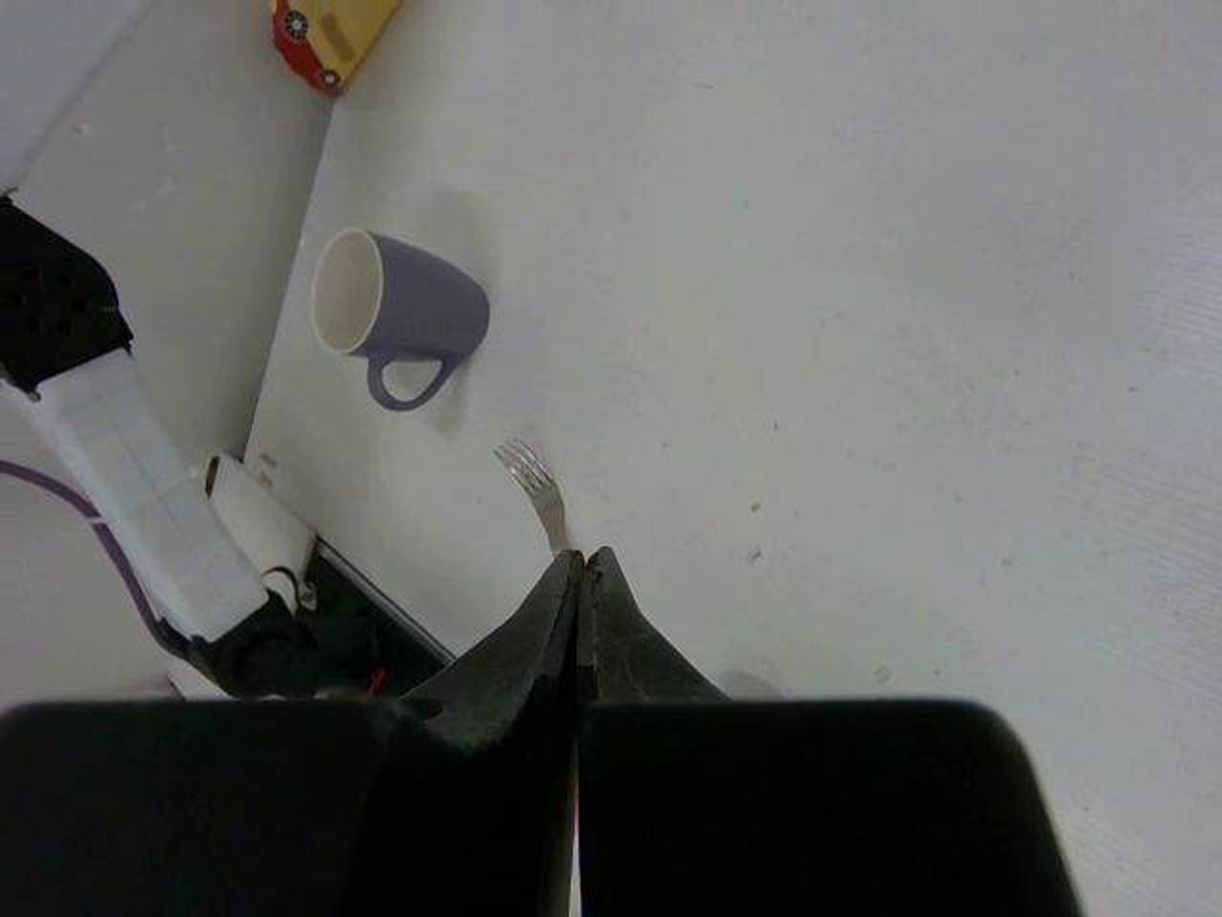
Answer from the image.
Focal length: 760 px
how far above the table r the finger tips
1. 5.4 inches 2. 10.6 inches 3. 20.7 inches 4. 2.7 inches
2.
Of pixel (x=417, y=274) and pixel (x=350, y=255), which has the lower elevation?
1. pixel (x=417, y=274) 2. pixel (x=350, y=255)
1.
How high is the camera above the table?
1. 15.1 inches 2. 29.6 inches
1.
